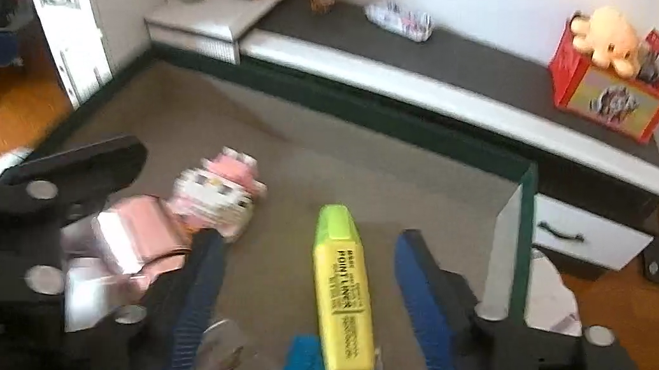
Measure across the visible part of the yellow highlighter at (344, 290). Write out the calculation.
True span: about 2.6 cm
Opposite edges: (316, 294), (368, 288)
Span in the image = sqrt((368 - 316)^2 + (294 - 288)^2) = 52 px
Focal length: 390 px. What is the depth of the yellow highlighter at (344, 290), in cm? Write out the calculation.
Distance from the camera = focal length * true span / span in the image = 390 * 2.6 / 52 = 19.5 cm
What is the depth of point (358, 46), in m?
0.967
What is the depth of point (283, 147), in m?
0.280
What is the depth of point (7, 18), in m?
1.321
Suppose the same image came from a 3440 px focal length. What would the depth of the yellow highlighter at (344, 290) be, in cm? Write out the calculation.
Distance from the camera = focal length * true span / span in the image = 3440 * 2.6 / 52 = 172.0 cm
